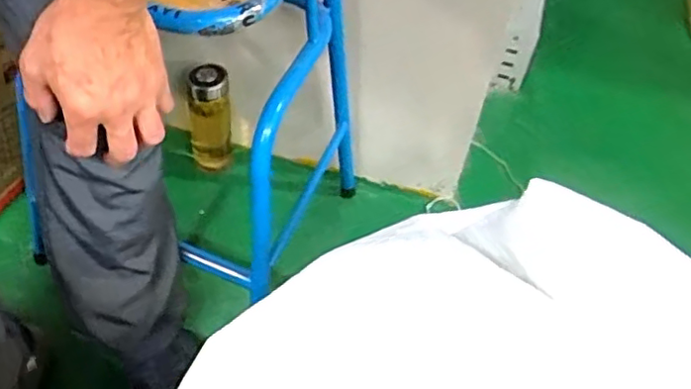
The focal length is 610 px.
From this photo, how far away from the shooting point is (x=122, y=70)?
1.388ft

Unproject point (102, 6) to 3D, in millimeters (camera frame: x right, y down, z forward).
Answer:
(-168, -131, 394)

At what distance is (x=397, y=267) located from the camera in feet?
1.680

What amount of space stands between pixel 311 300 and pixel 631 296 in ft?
0.746

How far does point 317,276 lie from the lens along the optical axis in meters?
0.529

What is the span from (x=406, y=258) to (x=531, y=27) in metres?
0.845

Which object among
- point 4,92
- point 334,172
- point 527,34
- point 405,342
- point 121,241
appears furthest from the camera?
point 527,34

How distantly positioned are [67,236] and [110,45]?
30.6 centimetres

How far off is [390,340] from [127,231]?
0.287 m

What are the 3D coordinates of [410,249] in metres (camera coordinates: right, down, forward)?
(0.046, 0.041, 0.509)

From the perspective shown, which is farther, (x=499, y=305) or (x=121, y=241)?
(x=121, y=241)

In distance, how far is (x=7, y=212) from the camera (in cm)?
93.9

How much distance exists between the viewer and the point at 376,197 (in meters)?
1.087

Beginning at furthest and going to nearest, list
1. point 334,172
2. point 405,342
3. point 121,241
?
point 334,172
point 121,241
point 405,342

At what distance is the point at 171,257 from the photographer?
2.329ft

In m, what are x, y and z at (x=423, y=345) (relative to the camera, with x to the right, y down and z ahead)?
(0.054, 0.113, 0.510)

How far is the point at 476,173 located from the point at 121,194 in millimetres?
760

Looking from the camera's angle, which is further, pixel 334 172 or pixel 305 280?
pixel 334 172

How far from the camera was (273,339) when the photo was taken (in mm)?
518

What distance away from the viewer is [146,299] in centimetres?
69.6

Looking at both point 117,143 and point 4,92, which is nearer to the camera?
point 117,143

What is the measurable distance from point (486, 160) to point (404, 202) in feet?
0.612

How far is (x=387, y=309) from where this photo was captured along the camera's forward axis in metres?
0.516
